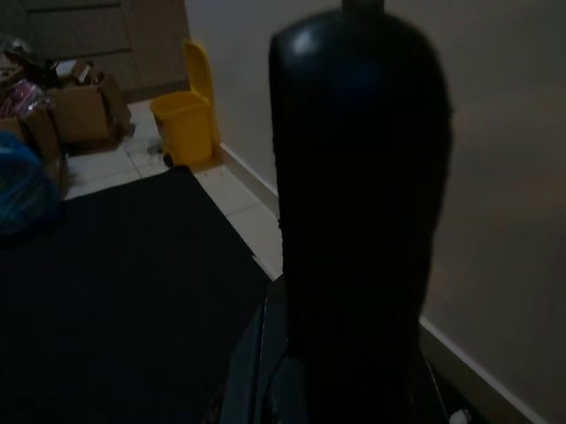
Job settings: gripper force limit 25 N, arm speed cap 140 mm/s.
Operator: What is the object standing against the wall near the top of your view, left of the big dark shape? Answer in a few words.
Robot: A yellow bin with its lid open
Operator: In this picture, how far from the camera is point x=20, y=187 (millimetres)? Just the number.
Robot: 1047
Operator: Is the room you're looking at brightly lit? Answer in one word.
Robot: No
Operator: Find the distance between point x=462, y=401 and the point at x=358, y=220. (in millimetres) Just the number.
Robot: 781
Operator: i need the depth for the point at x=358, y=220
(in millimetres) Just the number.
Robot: 52
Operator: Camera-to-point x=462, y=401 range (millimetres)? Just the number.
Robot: 670
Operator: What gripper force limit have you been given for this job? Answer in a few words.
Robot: 25 N
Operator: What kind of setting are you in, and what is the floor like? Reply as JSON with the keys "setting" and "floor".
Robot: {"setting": "dimly lit room", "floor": "pale tiles partly covered by a black mat"}
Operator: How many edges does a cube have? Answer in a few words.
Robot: Twelve edges
